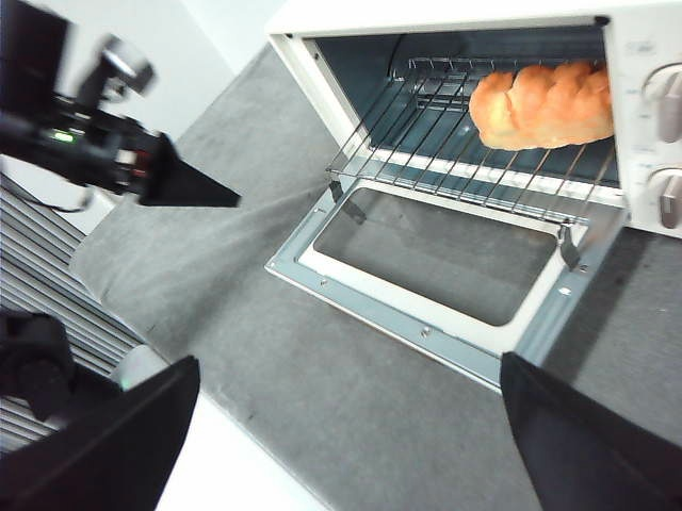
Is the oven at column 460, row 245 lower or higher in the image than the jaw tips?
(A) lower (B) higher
(B)
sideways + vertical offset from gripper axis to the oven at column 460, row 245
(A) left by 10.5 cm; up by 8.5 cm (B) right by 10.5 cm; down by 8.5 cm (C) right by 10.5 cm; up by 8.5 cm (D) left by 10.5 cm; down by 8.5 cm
(B)
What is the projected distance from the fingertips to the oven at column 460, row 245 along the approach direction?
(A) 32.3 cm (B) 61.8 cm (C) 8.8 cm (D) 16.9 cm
(A)
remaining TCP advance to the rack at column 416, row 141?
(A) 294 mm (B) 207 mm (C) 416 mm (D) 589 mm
(C)
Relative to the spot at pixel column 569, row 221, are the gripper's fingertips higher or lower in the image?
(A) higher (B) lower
(B)
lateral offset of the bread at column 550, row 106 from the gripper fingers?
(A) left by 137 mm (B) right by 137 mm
(B)
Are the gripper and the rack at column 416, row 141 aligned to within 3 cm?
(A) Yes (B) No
(B)
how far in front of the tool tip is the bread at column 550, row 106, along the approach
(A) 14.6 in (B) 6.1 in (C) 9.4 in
(C)
